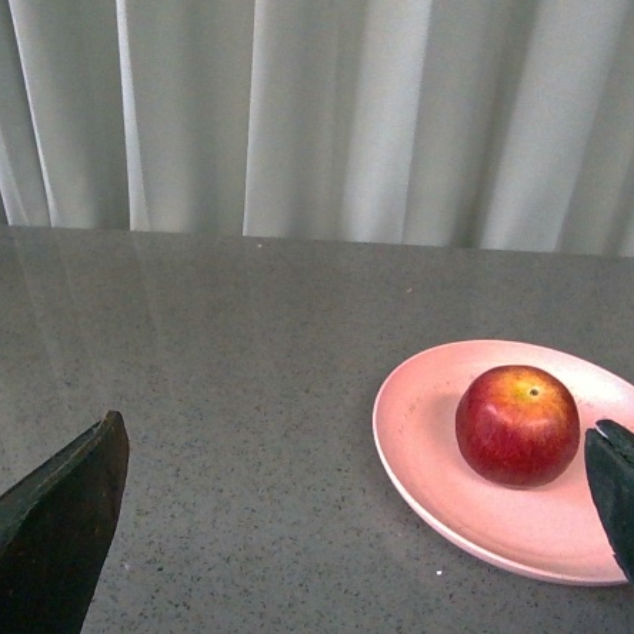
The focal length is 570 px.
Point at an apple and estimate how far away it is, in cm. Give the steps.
Location: (517, 414)
Edge pixels: (456, 426), (579, 426)
Span in pixels = 579 − 456 = 123 px
Physical span ≈ 7.6 cm
Depth = focal length × physical span / span in pixels = 570 × 7.6 / 123 = 35.2 cm
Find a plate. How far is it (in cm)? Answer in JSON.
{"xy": [517, 530], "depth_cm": 35.8}
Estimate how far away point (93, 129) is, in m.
0.71
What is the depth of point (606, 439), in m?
0.10
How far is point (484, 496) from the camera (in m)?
0.38
